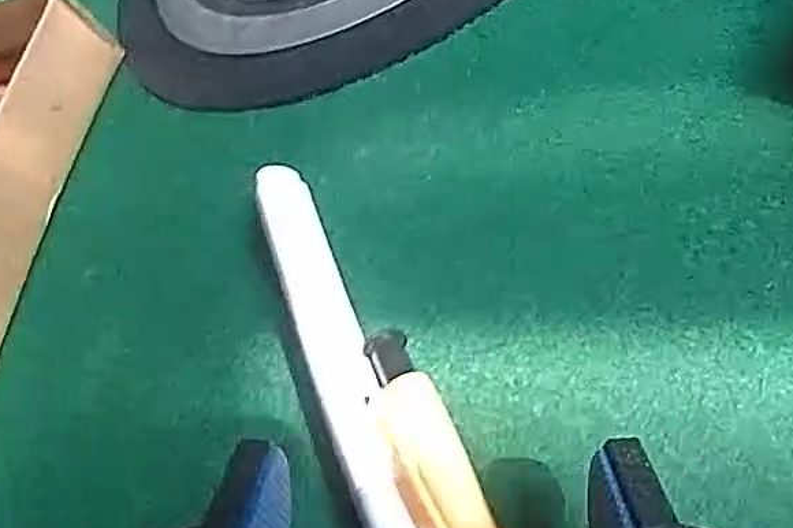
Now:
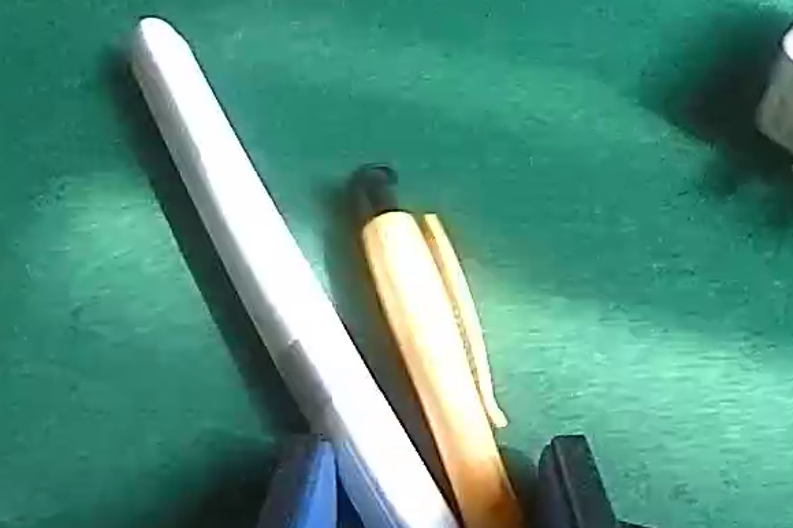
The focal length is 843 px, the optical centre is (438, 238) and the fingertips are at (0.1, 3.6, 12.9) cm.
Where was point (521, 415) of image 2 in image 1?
[676, 459]
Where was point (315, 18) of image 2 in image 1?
[419, 112]
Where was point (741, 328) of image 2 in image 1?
out of view
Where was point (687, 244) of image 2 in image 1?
out of view
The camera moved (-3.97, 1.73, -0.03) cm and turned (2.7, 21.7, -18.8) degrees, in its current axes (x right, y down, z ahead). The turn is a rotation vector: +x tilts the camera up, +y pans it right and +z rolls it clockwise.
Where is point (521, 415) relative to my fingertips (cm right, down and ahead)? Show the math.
Same point in image 1: (676, 459)
Lens distortion: significant, but it mostly cancels in the depth
With the camera's turn undone = (676, 459) rotated by (-2.7, -21.7, 18.8) degrees = (267, 510)
Parallax in x = 267 − 521 = -254 px
Pixels from centre = 267 − 438 = -171 px
Depth = (focal length × move right − pixels from centre × move ahead) ÷ parallax = (843 × (-3.97) − (-171) × (-0.03)) ÷ (-254) = (-3346.71 − 5.13) ÷ (-254) = -3351.84 ÷ (-254) = 13.2 cm
Right of the camera = (x − centre x) × depth ÷ focal length = (521 − 438) × 13.2 ÷ 843 = 1.3 cm
Down from the camera = (y − centre y) × depth ÷ focal length = (415 − 238) × 13.2 ÷ 843 = 2.8 cm
Offset = (right, down, depth) − fingertips = (1.3, 2.8, 13.2) − (0.1, 3.6, 12.9) = (1.2, -0.8, 0.3) cm
Between the fingers? yes
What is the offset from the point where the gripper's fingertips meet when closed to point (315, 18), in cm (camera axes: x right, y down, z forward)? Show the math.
Same point in image 1: (419, 112)
Lens distortion: small
With the camera's turn undone = (419, 112) rotated by (-2.7, -21.7, 18.8) degrees = (128, 90)
Parallax in x = 128 − 315 = -187 px
Pixels from centre = 128 − 438 = -310 px
Depth = (focal length × move right − pixels from centre × move ahead) ÷ parallax = (843 × (-3.97) − (-310) × (-0.03)) ÷ (-187) = (-3346.71 − 9.3) ÷ (-187) = -3356.01 ÷ (-187) = 17.9 cm
Right of the camera ≈ -2.7 cm
Down from the camera ≈ -4.9 cm
Offset = (right, down, depth) − fingertips = (-2.7, -4.9, 17.9) − (0.1, 3.6, 12.9) = (-2.8, -8.5, 5.0) cm
Between the fingers? no
